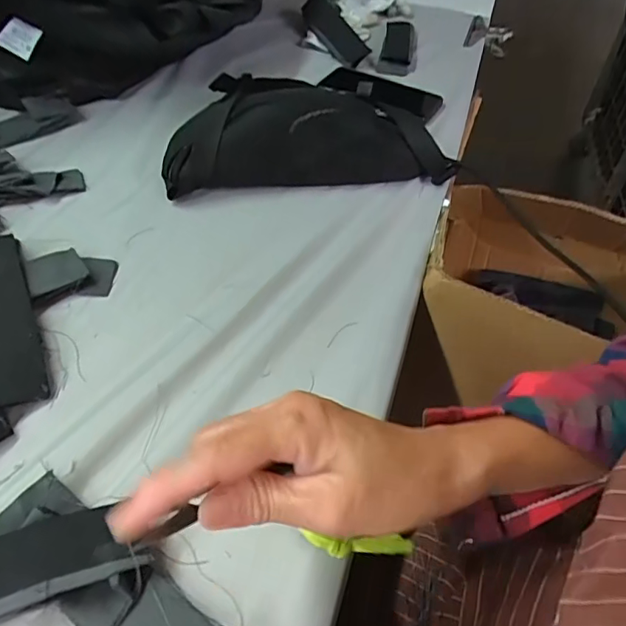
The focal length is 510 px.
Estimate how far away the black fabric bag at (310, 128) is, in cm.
57.4
